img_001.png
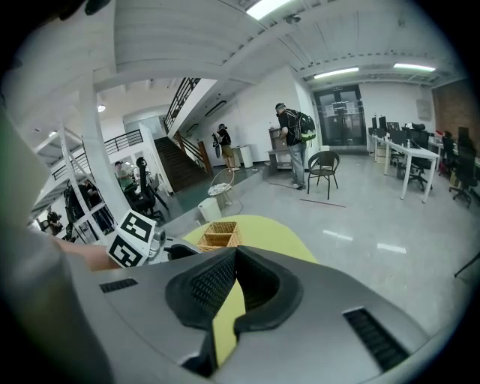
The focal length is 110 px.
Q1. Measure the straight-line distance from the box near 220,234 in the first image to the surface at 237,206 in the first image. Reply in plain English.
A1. The 3D distance between the box near 220,234 in the first image and the surface at 237,206 in the first image comes to 1.81 m.

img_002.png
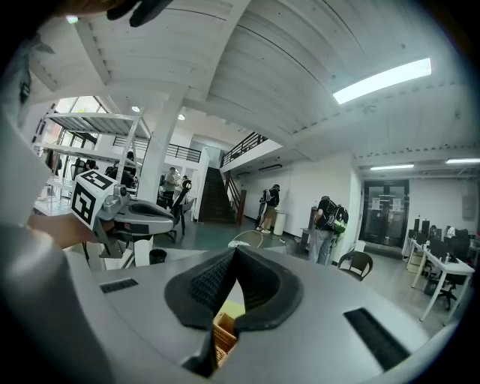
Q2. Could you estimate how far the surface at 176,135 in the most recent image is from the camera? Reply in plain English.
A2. The depth of the surface at 176,135 in the most recent image is 6.13 m.

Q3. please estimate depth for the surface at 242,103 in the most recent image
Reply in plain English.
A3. From where the picture was taken, the surface at 242,103 in the most recent image is about 1.74 m away.

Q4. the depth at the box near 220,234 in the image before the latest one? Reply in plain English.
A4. The distance from the camera to the box near 220,234 in the image before the latest one is 0.38 m.

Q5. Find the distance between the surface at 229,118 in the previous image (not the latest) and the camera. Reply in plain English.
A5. The range from the camera to the surface at 229,118 in the previous image (not the latest) is 3.70 m.

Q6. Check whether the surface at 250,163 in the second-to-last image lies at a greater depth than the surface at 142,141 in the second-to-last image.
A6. no

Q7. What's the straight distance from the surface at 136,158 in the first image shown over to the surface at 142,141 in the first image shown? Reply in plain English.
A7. The vector from the surface at 136,158 in the first image shown to the surface at 142,141 in the first image shown has a length of 0.92 m.

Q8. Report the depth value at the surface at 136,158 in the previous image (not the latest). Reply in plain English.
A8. Relative to the camera, the surface at 136,158 in the previous image (not the latest) sits at a depth of 4.66 m.

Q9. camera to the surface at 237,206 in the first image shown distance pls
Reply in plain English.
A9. Looking through the camera, the surface at 237,206 in the first image shown is about 2.18 m away.

